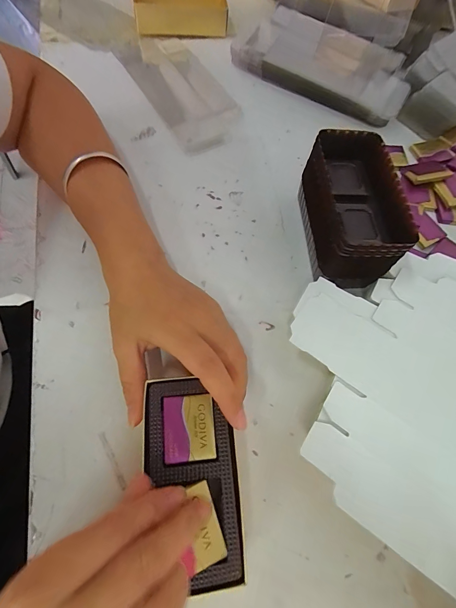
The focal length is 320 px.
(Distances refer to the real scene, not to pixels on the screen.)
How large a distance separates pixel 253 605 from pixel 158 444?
0.363ft

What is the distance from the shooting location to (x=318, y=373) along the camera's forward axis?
0.812 ft

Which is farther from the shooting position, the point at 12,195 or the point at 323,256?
the point at 12,195

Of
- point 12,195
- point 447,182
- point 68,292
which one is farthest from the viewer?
point 12,195

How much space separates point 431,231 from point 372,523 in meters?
0.26

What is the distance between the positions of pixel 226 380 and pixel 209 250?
142mm

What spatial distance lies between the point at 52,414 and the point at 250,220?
9.12 inches

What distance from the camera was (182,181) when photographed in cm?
31.8

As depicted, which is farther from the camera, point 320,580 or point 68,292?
point 68,292

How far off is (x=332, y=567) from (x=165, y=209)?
0.31 metres

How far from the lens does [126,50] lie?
15.68 inches

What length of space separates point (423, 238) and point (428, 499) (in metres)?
0.22

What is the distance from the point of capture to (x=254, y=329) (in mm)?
261

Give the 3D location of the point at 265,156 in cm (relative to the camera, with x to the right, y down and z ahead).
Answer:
(4.1, -15.9, 33.9)

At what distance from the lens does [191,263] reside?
0.915 feet

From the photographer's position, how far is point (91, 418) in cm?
22.5

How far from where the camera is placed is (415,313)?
0.813 feet

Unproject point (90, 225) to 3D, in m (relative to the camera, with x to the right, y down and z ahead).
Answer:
(-0.112, -0.064, 0.256)

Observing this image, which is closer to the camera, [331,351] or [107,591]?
[107,591]

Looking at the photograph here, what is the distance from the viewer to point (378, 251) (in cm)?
22.3

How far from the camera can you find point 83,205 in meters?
0.25

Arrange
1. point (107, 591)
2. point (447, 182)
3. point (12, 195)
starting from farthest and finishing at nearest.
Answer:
point (12, 195), point (447, 182), point (107, 591)

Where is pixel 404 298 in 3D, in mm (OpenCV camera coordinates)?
(141, -4, 252)
